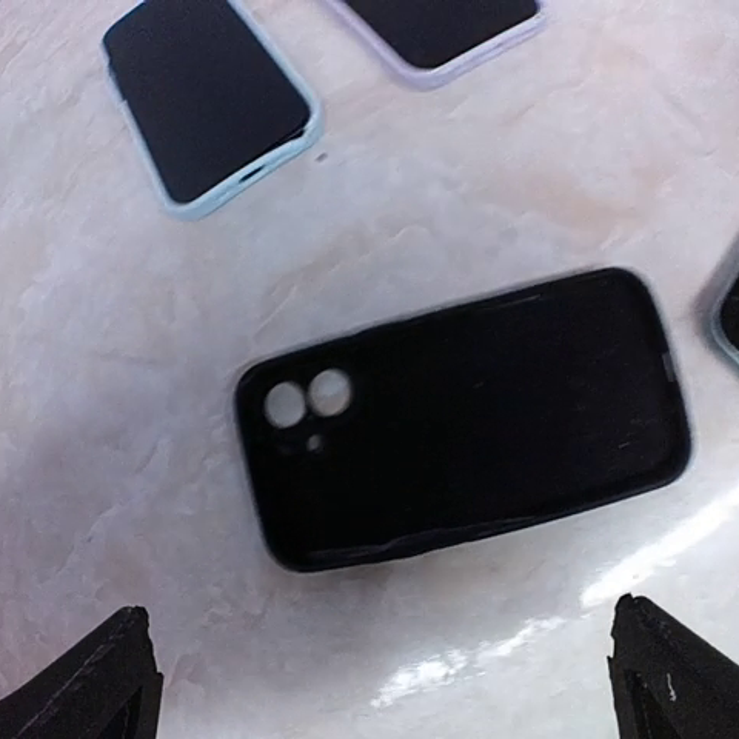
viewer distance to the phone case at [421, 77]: 19.3 centimeters
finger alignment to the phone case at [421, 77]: right by 1.7 centimeters / up by 10.6 centimeters
